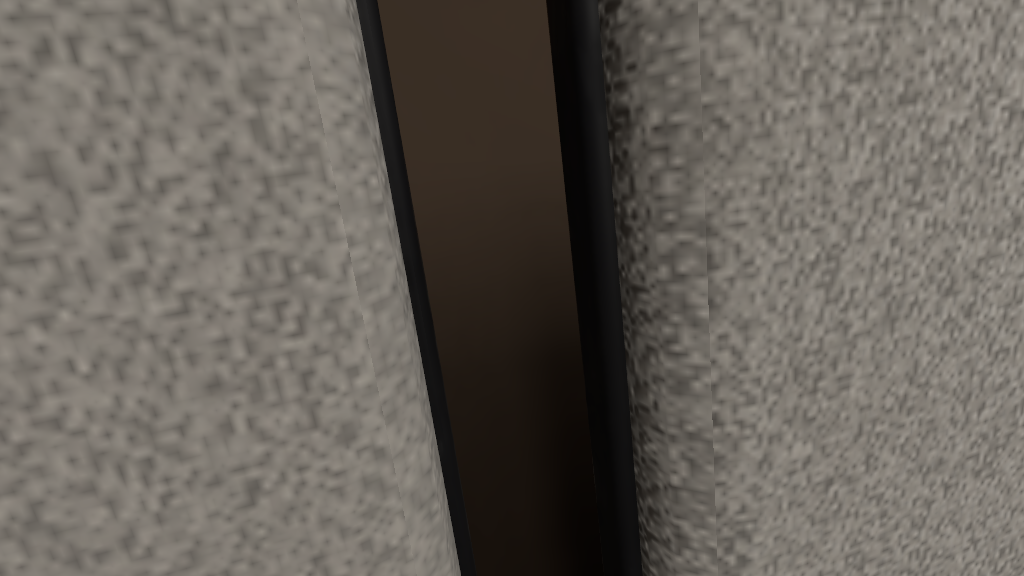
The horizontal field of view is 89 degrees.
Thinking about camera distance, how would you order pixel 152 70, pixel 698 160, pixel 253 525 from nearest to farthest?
pixel 152 70 → pixel 253 525 → pixel 698 160

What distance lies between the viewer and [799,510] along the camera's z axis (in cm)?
20.3

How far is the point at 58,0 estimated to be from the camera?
10.9cm

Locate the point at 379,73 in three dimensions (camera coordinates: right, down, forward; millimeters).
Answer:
(-42, -67, 164)

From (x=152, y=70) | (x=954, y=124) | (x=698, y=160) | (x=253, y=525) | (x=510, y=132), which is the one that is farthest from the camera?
(x=510, y=132)

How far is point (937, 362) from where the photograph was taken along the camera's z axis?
0.208 m

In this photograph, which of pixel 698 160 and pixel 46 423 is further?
pixel 698 160

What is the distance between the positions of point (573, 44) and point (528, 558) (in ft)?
3.167

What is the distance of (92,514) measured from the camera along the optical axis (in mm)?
131

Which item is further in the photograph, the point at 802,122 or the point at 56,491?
the point at 802,122

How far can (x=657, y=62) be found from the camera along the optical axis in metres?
0.162

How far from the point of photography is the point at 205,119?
120 millimetres

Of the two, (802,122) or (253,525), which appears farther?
(802,122)

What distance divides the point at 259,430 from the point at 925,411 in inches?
9.68

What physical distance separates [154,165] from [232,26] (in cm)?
3.6

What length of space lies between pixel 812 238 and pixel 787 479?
0.300 ft

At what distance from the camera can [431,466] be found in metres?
0.172

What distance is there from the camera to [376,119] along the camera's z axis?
157 millimetres

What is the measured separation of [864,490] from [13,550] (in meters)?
0.277

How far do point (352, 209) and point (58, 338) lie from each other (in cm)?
7.3

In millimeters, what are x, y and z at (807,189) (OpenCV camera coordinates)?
(98, -33, 173)

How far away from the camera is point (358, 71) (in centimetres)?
14.3

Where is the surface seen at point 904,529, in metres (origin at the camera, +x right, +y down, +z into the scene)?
(0.168, 0.103, 0.224)
